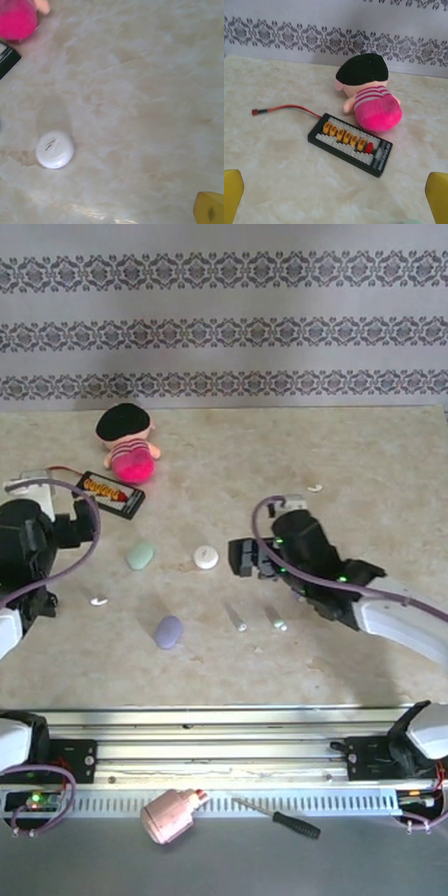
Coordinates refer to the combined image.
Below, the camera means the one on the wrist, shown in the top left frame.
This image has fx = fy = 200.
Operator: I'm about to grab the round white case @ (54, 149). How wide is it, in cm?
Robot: 4.8 centimeters
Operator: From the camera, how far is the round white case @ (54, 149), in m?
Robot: 0.248 meters
